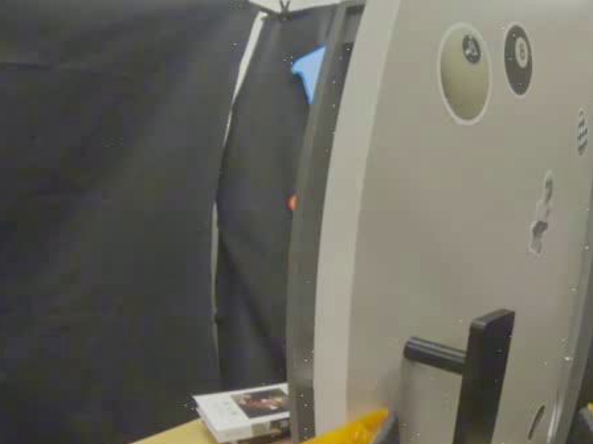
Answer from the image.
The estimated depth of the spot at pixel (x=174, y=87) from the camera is 115 centimeters.
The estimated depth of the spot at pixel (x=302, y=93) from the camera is 119 centimeters.
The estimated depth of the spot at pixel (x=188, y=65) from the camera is 116 centimeters.
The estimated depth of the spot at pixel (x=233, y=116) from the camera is 131 centimeters.
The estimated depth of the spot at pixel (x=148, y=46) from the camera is 107 centimeters.
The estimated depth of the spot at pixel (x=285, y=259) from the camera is 118 centimeters.
